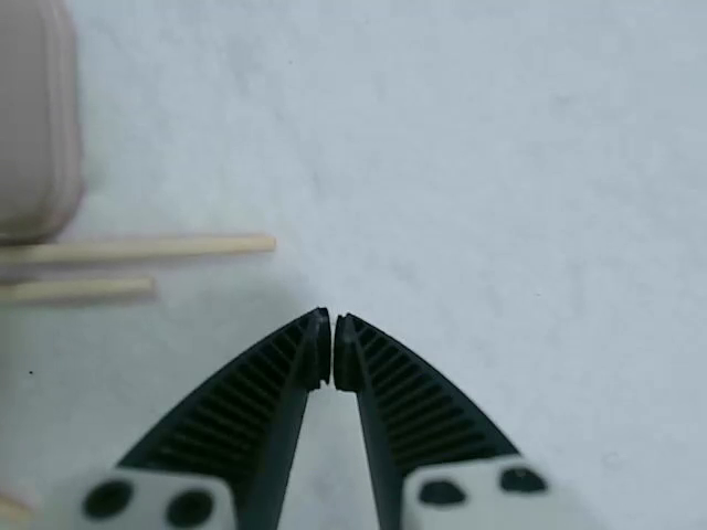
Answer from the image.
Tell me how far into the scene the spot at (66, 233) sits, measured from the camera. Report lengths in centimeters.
15.2 cm

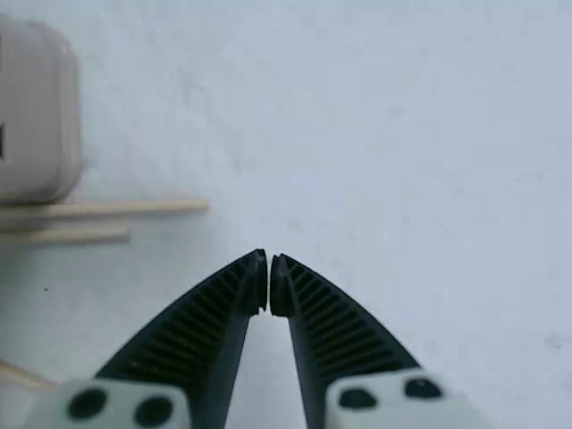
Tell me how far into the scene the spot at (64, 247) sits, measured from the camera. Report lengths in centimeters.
18.5 cm

